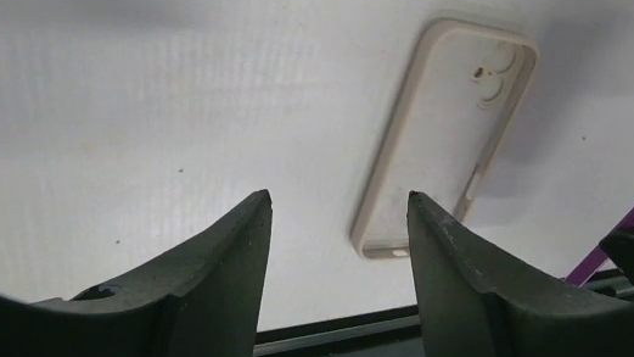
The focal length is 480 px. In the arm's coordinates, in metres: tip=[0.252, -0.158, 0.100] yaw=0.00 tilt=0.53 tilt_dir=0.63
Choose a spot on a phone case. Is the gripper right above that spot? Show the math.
Phone case: at (456, 120)
Where the gripper would land: (259, 88)
Offset right in the image: about 0.112 m
Offset up in the image: about -0.044 m
Image right, in the arm's axes = (cos(yaw), sin(yaw)) = (cos(0.00), sin(0.00)) = (1.000, 0.000)
Image up, in the arm's axes = (-sin(yaw), cos(yaw)) = (0.000, 1.000)
Move = offset right * image right + offset up * image up = 0.112 * (1.000, 0.000) + (-0.044) * (0.000, 1.000) = (0.112, -0.044) m
Goal = tip + move = (0.252, -0.158) + (0.112, -0.044) = (0.364, -0.202) m
Distance to move = sqrt(0.112^2 + (-0.044)^2) = 0.120 m
Lined up (within 0.02 m)? 0.120 >= 0.02, so no
